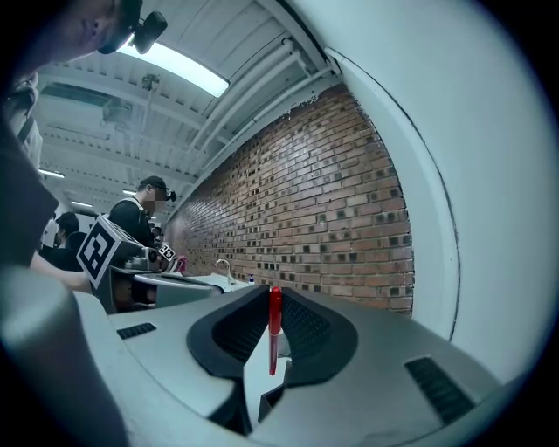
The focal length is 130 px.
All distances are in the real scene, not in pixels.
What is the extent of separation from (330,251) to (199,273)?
2039 mm

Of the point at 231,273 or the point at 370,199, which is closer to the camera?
the point at 370,199

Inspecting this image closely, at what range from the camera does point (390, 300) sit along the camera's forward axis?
46.9 centimetres

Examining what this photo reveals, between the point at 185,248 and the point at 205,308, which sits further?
the point at 185,248

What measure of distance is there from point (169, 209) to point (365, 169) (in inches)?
229.63

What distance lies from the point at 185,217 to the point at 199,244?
1.414 metres

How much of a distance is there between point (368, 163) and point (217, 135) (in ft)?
6.310

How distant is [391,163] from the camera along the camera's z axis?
547 mm

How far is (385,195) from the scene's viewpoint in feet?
1.849

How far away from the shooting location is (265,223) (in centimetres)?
105.9

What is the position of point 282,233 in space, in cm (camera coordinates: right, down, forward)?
(2.4, 7.7, 94.0)

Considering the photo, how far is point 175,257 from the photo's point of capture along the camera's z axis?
0.668m

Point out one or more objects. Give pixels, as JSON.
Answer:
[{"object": "red pen", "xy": [275, 330]}]

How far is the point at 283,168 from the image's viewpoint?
103.2 cm

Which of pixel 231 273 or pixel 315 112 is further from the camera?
pixel 231 273

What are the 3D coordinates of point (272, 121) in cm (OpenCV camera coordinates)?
(-6.7, -109.8, 122.9)

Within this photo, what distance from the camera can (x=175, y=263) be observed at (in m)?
0.668

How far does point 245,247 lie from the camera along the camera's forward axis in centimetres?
117.8
